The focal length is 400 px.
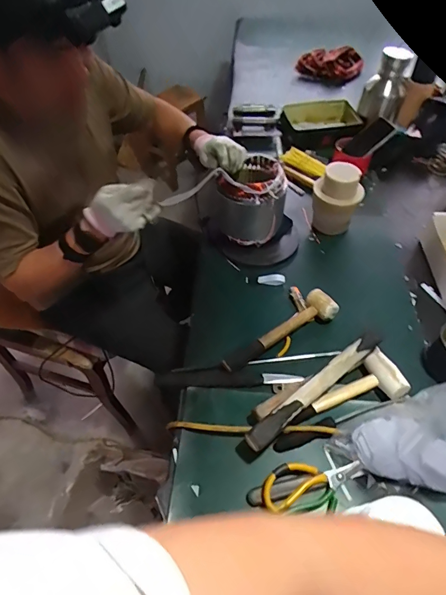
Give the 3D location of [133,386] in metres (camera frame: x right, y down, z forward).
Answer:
(-0.352, 0.352, 1.584)

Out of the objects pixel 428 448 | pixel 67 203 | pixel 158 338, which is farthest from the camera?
pixel 158 338

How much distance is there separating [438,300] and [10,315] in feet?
3.681

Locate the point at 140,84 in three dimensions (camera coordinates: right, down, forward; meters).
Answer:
(-0.473, -1.219, 2.291)

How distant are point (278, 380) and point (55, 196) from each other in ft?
2.046

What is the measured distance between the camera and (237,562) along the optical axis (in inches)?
8.49

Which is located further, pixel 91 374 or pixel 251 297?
pixel 91 374

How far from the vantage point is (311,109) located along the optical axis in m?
1.288

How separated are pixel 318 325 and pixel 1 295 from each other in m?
0.886

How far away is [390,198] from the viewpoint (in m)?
1.333

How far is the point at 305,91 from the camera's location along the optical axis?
5.168 ft

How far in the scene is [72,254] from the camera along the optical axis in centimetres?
82.9

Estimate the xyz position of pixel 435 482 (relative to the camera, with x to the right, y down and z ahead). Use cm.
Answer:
(32.4, 28.1, 61.0)

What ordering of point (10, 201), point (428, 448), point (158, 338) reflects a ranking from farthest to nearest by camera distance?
1. point (158, 338)
2. point (10, 201)
3. point (428, 448)

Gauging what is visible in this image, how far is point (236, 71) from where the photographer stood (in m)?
1.459

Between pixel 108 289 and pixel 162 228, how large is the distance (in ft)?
0.792

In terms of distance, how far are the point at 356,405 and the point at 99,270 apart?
72.7 centimetres

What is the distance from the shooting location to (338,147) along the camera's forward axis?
1.124 m

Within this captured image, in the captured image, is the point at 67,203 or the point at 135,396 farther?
the point at 135,396

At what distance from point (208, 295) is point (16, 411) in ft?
3.530

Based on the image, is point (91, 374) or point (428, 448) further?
point (91, 374)

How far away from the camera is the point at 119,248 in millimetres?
1050

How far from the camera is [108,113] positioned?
3.259 feet
